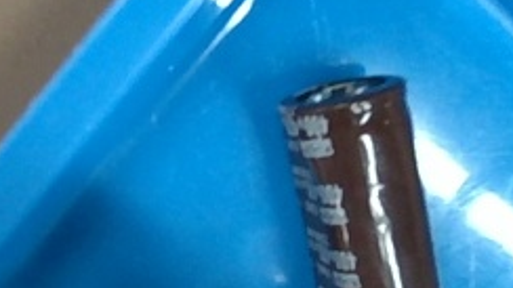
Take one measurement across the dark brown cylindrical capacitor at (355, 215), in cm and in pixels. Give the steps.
Real size ~ 2.7 cm
Opposite edges: (306, 224), (424, 204)
Size in pixels = sqrt((424 - 306)**2 + (224 - 204)**2) = 120 px
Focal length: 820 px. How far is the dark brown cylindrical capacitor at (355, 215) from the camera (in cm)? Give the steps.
Distance = focal length * real size / size in pixels = 820 * 2.7 / 120 = 18.4 cm
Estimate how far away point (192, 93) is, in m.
0.20
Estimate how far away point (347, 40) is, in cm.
20.2
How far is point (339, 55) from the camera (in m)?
0.20
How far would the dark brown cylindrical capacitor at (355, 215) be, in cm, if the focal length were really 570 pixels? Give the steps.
Distance = focal length * real size / size in pixels = 570 * 2.7 / 120 = 12.8 cm
